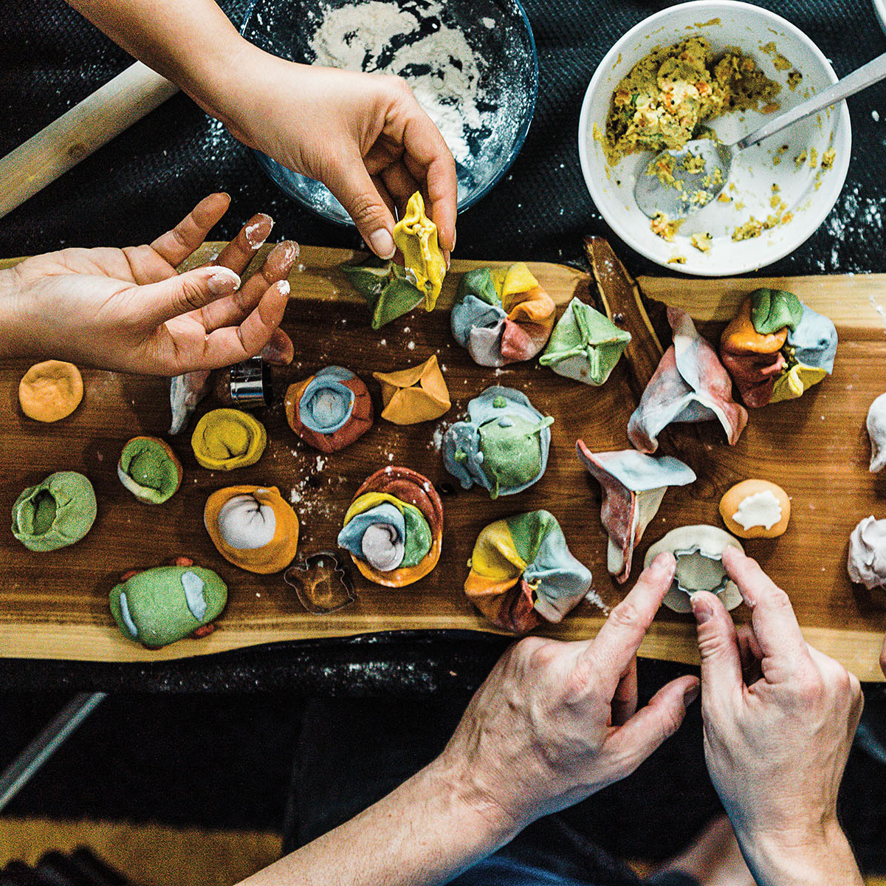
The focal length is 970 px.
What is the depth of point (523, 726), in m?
0.555
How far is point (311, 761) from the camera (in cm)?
63.5
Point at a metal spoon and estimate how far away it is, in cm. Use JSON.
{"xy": [721, 156], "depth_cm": 55.4}
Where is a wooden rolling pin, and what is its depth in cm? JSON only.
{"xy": [63, 144], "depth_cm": 56.2}
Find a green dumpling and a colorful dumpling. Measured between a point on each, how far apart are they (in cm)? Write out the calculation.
Green dumpling: pixel (168, 603), depth ≈ 55.2 cm
Colorful dumpling: pixel (685, 390), depth ≈ 54.5 cm
Difference in the image plane ≈ 31.7 cm
Depth difference = 55.2 - 54.5 = 0.7 cm
Distance = √(difference in the image plane² + depth difference²) = √(31.7² + 0.7²) = 31.7 cm
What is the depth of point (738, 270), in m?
0.541
